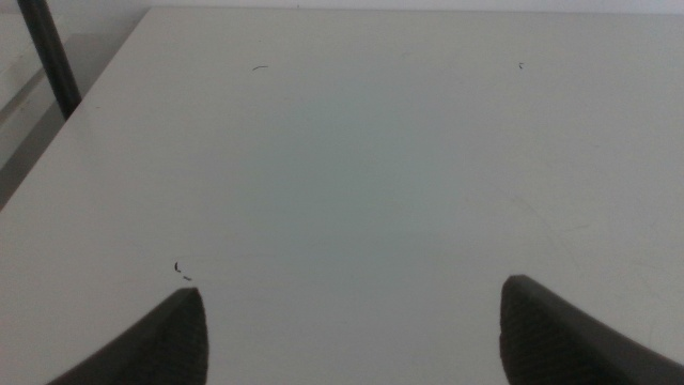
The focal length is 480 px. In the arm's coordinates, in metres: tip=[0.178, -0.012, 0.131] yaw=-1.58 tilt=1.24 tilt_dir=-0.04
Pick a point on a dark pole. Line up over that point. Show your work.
Dark pole: at (48, 59)
Where the gripper would land: below the image
Gap right in the image ≈ -0.230 m
Gap up in the image ≈ 0.295 m
Image right, in the arm's axes = (cos(yaw), sin(yaw)) = (cos(-1.58), sin(-1.58)) = (-0.009, -1.000)
Image up, in the arm's axes = (-sin(yaw), cos(yaw)) = (1.000, -0.009)
Move = gap right × image right + gap up × image up = -0.230 × (-0.009, -1.000) + 0.295 × (1.000, -0.009) = (0.297, 0.227) m
New position = tip + move = (0.178, -0.012) + (0.297, 0.227) = (0.475, 0.215) m
Length of the move = √(0.297² + 0.227²) = 0.374 m
Lined up before moving (within 0.02 m)? 0.374 ≥ 0.02, so no
